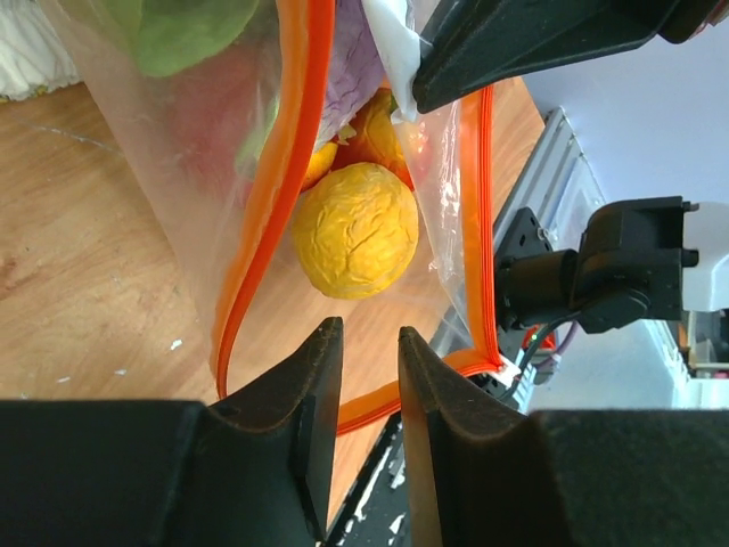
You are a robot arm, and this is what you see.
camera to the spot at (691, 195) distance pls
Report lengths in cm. 58.3 cm.
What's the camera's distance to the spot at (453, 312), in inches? It's 14.3 in away.
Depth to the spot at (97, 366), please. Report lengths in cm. It's roughly 19.1 cm from the lens.
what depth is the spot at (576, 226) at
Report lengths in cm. The depth is 54.8 cm.
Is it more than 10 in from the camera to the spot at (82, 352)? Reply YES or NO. NO.
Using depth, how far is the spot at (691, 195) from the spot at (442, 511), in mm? Close to 681 mm.
